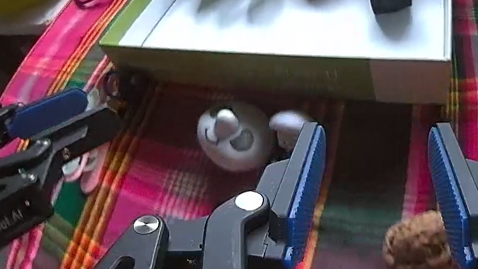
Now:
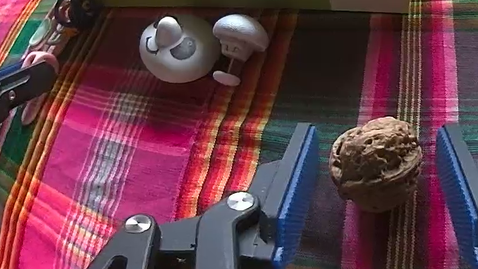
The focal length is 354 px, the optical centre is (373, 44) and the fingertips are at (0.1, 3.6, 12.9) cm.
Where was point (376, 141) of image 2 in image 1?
[422, 236]
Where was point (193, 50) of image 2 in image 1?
[251, 142]
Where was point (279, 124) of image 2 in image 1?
[333, 209]
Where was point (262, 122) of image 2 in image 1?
[318, 208]
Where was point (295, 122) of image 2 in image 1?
[347, 206]
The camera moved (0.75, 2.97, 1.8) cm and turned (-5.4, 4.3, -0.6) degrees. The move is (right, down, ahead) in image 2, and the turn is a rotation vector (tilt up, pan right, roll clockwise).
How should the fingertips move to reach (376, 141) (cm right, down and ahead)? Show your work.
Match in image 1: (422, 236)
Lens distortion: too large to triangulate
Depth ~ 10.0 cm
Right of the camera = (x - centre x) * depth / focal length = (376 - 373) * 10.0 / 354 = 0.1 cm
Down from the camera = (y - centre y) * depth / focal length = (141 - 44) * 10.0 / 354 = 2.7 cm
From the fingertips = (right, down, depth) - fingertips = (0.1, 2.7, 10.0) - (0.1, 3.6, 12.9) = (0.0, -0.9, -2.9) cm
Between the fingers? maybe
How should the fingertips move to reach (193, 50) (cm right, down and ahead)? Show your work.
Match in image 1: (251, 142)
Lens distortion: too large to triangulate
Depth ~ 14.4 cm
Right of the camera ~ -8.1 cm
Down from the camera ~ 0.3 cm
From the fingertips = (right, down, depth) - fingertips = (-8.1, 0.3, 14.4) - (0.1, 3.6, 12.9) = (-8.2, -3.3, 1.5) cm
Between the fingers? no
